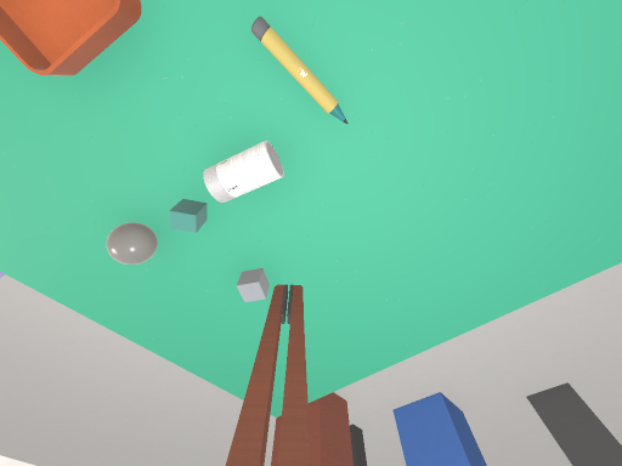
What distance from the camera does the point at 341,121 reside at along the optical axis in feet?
0.711

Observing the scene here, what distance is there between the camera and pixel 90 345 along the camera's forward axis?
1697mm

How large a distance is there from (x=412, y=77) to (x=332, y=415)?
212.4 centimetres

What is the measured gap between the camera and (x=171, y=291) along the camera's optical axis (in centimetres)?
31.9

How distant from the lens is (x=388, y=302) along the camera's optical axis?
0.324m

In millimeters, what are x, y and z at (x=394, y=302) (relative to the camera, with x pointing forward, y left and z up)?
(324, -106, -89)

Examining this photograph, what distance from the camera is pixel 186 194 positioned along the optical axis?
0.253 meters

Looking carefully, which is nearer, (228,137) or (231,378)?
(228,137)

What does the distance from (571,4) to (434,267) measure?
0.235m

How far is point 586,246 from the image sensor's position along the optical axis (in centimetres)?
27.8

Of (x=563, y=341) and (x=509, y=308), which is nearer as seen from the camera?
(x=509, y=308)

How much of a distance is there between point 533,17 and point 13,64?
39.3 cm

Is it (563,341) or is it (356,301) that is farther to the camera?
(563,341)

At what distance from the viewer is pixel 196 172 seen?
0.791ft

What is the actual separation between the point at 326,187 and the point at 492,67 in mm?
159

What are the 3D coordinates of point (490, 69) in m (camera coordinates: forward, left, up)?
(0.197, -0.139, 0.127)

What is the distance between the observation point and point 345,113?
213 mm
